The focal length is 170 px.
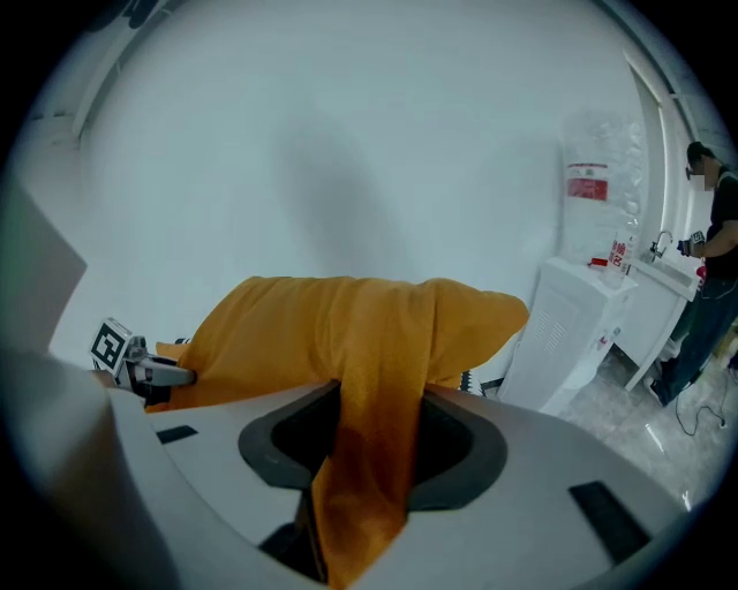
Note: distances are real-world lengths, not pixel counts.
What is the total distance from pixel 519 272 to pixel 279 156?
0.904 meters

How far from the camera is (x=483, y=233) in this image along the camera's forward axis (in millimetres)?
485

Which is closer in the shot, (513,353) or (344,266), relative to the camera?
(344,266)

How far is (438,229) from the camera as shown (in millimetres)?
493

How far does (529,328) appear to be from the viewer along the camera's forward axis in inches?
22.93

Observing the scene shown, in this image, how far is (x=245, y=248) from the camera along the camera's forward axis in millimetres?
539

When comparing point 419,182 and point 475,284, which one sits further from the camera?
point 475,284

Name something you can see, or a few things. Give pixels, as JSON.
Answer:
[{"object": "person", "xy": [709, 249]}]

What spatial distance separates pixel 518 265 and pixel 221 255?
112.1 centimetres

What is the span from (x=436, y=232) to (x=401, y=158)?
238 millimetres

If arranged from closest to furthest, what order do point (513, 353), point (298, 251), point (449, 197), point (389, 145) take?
point (389, 145)
point (449, 197)
point (298, 251)
point (513, 353)

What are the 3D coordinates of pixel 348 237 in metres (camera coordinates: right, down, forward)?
(-0.067, -0.175, 0.518)

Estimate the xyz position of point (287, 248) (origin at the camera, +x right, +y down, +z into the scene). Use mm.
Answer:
(-276, -155, 538)

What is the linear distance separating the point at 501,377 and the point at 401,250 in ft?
3.120

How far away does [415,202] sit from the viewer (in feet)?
1.518

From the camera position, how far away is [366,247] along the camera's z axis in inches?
20.83

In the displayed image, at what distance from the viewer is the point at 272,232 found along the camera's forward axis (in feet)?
1.689

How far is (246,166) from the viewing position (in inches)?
16.38
